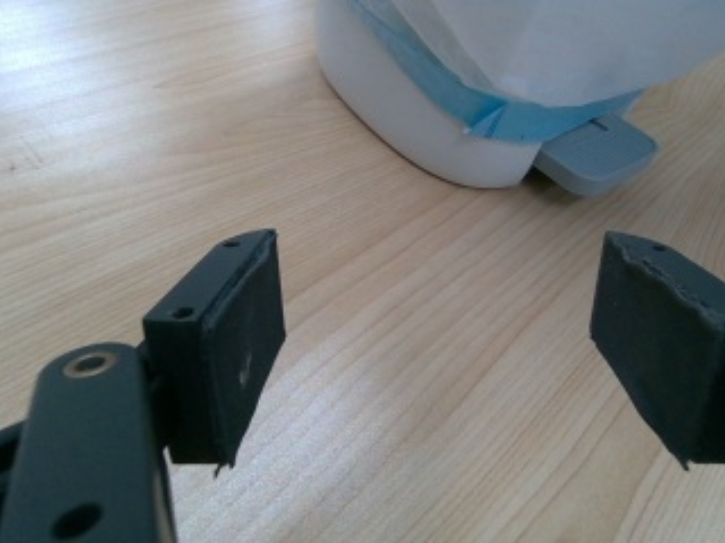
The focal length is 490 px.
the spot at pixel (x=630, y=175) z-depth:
246 mm
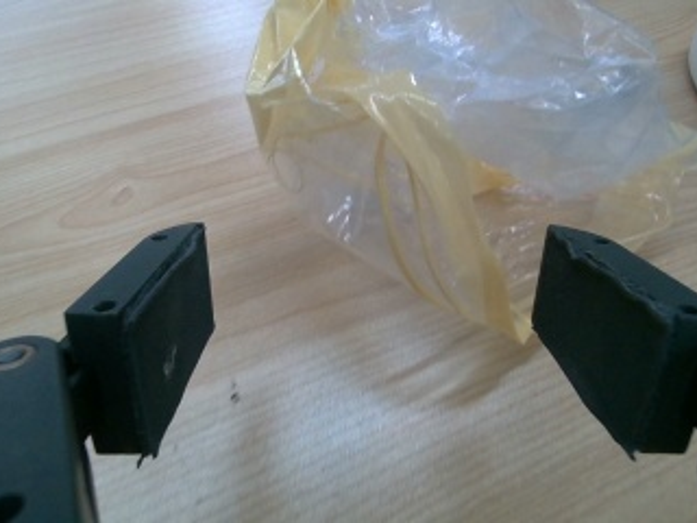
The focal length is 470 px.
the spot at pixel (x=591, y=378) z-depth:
90 mm
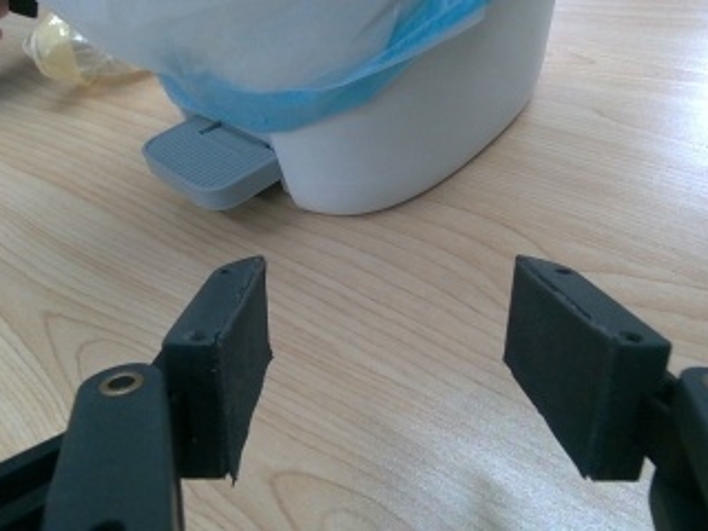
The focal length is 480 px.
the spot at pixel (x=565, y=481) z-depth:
135 mm
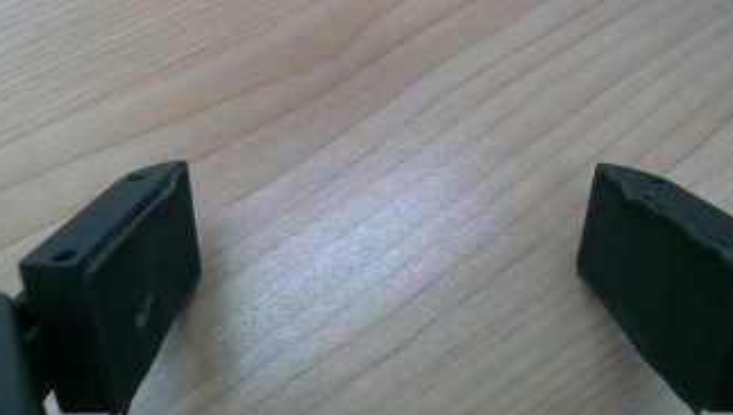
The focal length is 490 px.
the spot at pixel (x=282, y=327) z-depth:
99 mm
